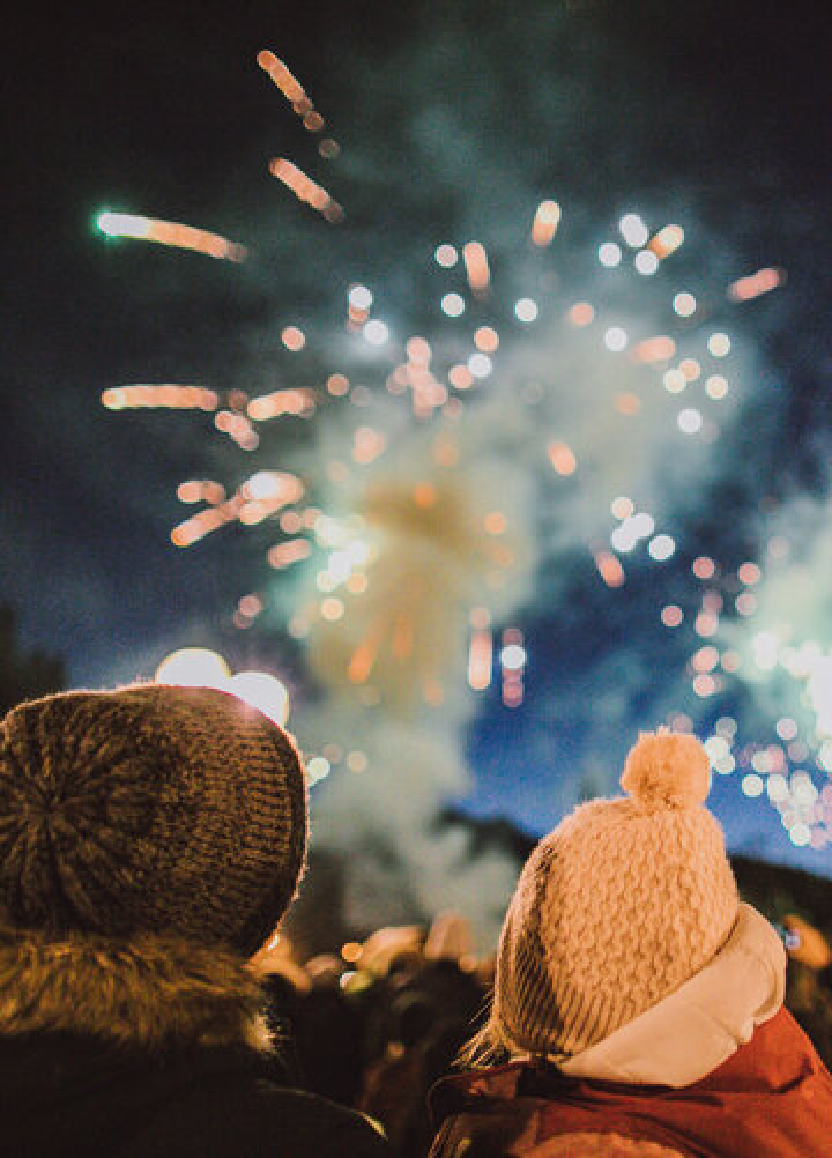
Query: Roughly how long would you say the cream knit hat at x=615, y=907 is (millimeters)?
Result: 291 mm.
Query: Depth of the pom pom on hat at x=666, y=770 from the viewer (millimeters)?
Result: 924 mm.
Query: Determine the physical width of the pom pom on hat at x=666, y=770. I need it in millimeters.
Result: 76 mm.
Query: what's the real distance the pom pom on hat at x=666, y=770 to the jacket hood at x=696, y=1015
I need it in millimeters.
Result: 215 mm.
